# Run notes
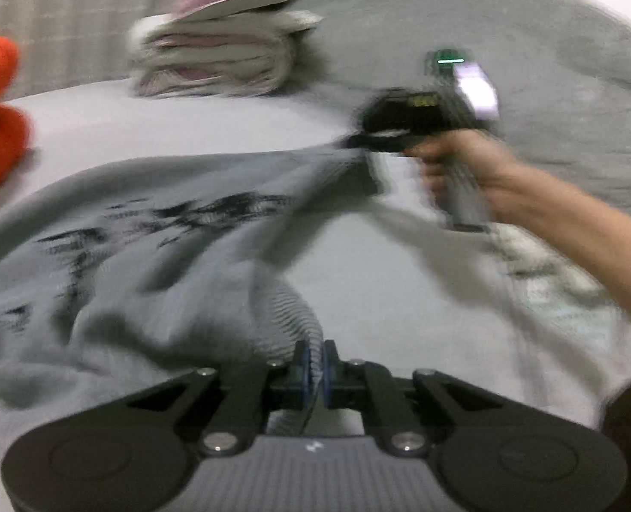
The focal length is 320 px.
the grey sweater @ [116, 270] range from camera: 20.6 centimeters
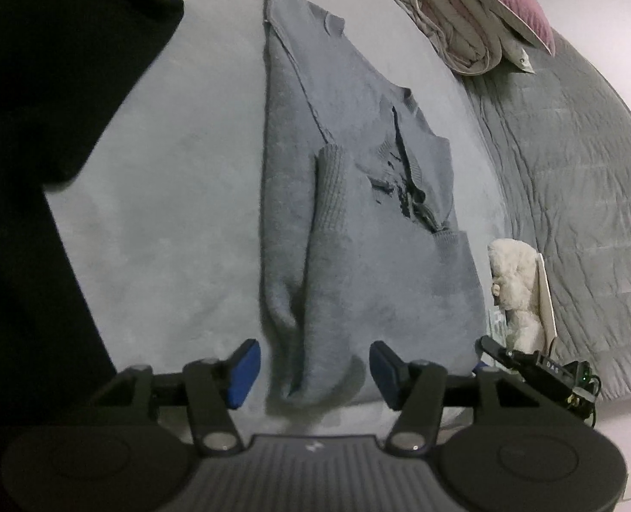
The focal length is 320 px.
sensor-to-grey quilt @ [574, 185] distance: 66.4 centimeters
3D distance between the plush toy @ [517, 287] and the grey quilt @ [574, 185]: 47.1 centimeters
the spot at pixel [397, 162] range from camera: 29.4 centimeters
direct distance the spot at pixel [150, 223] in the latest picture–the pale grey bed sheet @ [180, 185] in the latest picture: 2.6 centimeters
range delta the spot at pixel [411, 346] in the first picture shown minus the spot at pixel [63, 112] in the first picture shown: -31.3 centimeters
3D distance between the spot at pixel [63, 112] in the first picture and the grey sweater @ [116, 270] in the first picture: 67.0 centimeters
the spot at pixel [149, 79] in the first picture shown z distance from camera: 71.7 centimeters
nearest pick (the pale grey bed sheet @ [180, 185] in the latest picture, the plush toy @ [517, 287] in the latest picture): The pale grey bed sheet
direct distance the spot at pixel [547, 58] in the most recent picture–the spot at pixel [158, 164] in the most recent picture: 145.6 centimeters
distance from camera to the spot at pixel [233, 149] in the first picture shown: 45.9 centimeters
